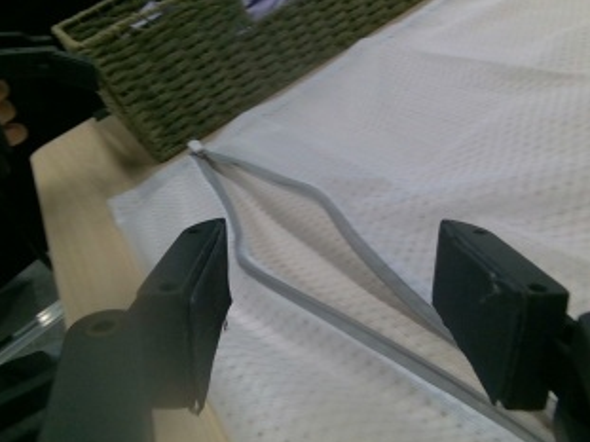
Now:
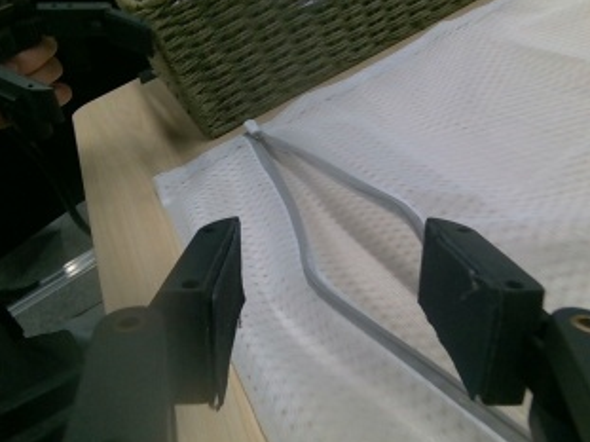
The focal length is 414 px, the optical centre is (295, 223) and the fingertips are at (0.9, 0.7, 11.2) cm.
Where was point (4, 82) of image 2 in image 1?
out of view
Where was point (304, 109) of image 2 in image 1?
[242, 125]
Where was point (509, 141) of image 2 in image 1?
[414, 132]
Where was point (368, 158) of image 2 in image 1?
[297, 159]
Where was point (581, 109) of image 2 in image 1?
[473, 100]
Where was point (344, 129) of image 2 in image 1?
[277, 139]
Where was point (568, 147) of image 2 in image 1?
[461, 131]
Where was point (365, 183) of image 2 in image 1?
[293, 179]
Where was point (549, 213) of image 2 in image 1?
[441, 184]
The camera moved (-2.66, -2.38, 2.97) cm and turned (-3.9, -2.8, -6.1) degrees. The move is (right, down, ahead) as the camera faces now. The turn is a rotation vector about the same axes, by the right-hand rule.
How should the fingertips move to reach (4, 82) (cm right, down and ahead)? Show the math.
In image 1: out of view, so can't triangulate
Estimated depth: about 23.2 cm
Right of the camera: about -16.5 cm
Down from the camera: about -8.0 cm
Offset = (right, down, depth) - fingertips = (-16.5, -8.0, 23.2) - (0.9, 0.7, 11.2) = (-17.4, -8.7, 12.0) cm
Between the fingers? no
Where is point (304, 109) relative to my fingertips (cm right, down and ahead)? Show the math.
In image 1: (242, 125)
Lens distortion: small
With the camera's turn undone = (242, 125) rotated by (3.9, 2.8, 6.1) degrees = (274, 91)
Shift in x = 274 - 304 = -30 px
Pixels from centre = 274 - 295 = -21 px
Depth = (focal length * move right - pixels from centre * move ahead) / shift = (414 * (-2.66) - (-21) * 2.97) / (-30) = (-1101.24 - (-62.37)) / (-30) = -1038.87 / (-30) = 34.6 cm
Right of the camera = (x - centre x) * depth / focal length = (304 - 295) * 34.6 / 414 = 0.8 cm
Down from the camera = (y - centre y) * depth / focal length = (109 - 223) * 34.6 / 414 = -9.5 cm
Offset = (right, down, depth) - fingertips = (0.8, -9.5, 34.6) - (0.9, 0.7, 11.2) = (-0.1, -10.2, 23.4) cm
Between the fingers? no
